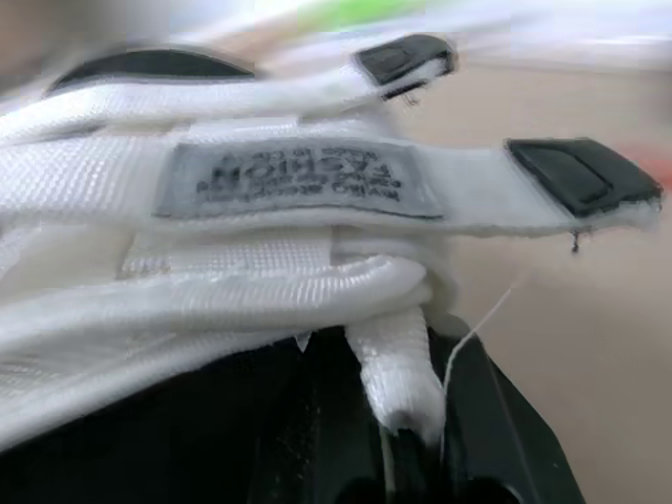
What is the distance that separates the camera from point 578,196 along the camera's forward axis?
0.252 feet

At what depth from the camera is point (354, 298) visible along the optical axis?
6.5 centimetres

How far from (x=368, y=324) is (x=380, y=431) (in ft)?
0.045

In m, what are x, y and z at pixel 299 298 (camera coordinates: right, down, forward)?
(-0.004, 0.006, 0.064)

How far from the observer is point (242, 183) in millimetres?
68

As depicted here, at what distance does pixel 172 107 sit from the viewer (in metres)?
0.084

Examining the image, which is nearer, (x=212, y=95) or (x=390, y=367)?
(x=390, y=367)

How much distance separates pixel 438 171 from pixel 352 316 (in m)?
0.028

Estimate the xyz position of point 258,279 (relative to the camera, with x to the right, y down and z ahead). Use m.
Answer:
(-0.010, 0.003, 0.064)

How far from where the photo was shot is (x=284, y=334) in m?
0.067

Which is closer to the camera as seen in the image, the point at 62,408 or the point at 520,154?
the point at 62,408

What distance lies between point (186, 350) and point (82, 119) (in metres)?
0.044

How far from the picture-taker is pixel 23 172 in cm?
6.7

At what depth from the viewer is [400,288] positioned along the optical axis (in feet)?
0.218

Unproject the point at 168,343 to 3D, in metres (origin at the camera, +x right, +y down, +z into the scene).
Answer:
(-0.021, 0.011, 0.065)

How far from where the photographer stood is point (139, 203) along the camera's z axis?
0.216 ft

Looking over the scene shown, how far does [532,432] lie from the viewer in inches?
2.40

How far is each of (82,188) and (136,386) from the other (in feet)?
0.085
